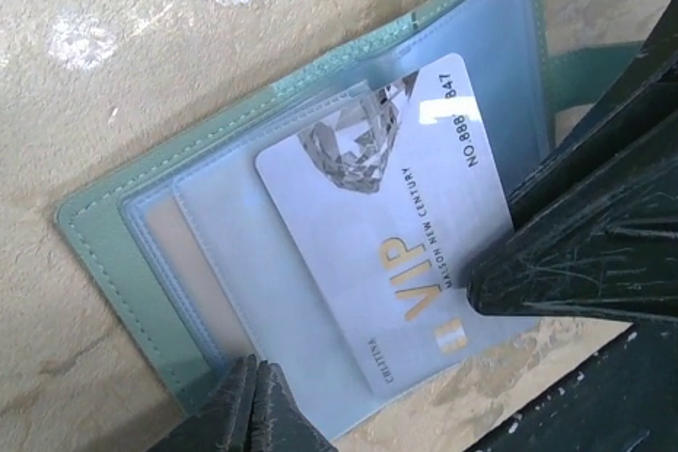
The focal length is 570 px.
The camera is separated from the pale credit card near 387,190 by 0.14 metres.
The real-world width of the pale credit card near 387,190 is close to 0.05 metres.
